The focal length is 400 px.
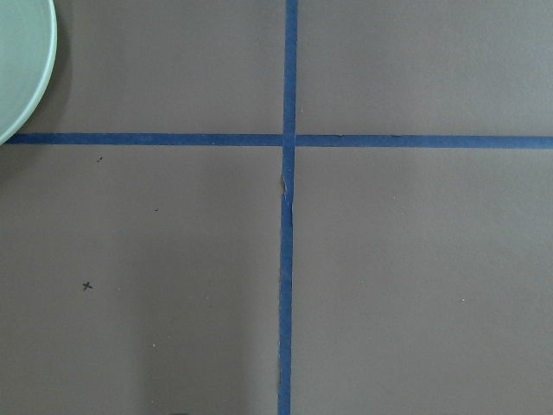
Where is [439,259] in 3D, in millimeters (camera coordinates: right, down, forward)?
(133, 44, 330)

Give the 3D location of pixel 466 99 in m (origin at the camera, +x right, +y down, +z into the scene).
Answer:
(0.158, -0.089, 0.334)

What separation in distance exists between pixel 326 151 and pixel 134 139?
0.163 meters

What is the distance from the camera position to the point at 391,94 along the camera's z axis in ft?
1.103

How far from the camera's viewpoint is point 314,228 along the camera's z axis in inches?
13.13

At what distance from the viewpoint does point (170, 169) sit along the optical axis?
33.9 centimetres

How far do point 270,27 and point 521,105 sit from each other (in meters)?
0.221

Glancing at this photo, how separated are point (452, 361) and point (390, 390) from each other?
0.055 meters

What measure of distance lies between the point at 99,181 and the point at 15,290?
0.387 ft

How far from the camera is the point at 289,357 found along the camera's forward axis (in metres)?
0.330

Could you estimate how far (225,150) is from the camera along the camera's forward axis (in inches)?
13.31

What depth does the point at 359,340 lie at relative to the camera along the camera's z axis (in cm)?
32.9

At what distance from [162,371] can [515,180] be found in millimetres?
333

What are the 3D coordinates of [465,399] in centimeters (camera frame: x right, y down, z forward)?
(15.3, 15.8, 32.5)

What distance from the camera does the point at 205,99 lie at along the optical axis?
341 mm

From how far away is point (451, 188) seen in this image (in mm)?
331

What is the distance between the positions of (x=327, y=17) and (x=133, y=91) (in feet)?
0.583

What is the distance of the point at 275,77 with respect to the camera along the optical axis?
33.9cm

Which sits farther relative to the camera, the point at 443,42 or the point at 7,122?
the point at 443,42
